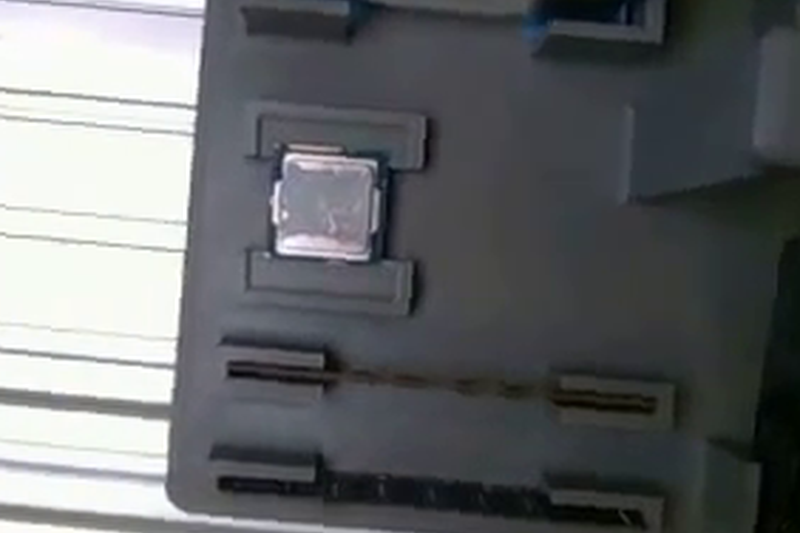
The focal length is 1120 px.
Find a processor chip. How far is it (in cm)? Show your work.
Pixel: (327, 191)
Edges: (272, 200), (379, 210)
Size in pixels = √((379 - 272)² + (210 - 200)²) = 107 px
Real size ≈ 3.4 cm
Depth = focal length · real size / size in pixels = 1120 · 3.4 / 107 = 35.6 cm
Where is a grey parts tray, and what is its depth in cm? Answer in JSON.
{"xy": [571, 211], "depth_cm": 36.7}
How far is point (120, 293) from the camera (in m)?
0.378
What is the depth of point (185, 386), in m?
0.370
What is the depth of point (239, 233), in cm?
36.5
